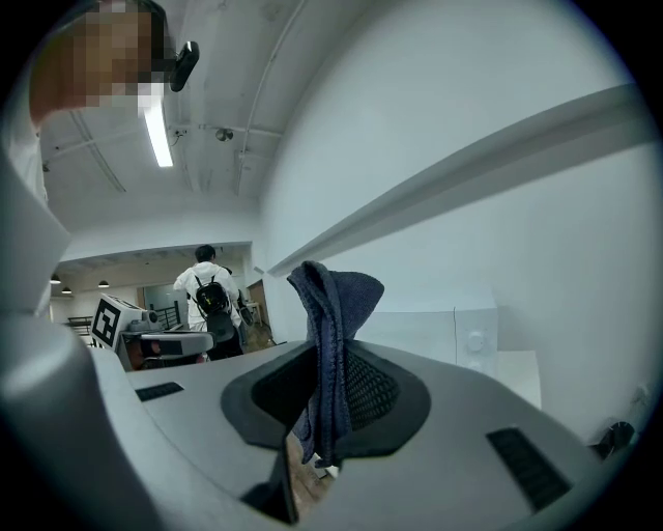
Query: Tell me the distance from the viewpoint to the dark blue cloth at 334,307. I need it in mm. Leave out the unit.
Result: 94
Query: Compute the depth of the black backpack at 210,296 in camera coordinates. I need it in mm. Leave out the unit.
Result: 1145
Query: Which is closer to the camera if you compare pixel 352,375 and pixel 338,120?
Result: pixel 352,375
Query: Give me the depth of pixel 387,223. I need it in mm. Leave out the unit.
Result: 883
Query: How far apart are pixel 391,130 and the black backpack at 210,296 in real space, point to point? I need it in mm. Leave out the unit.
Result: 1698
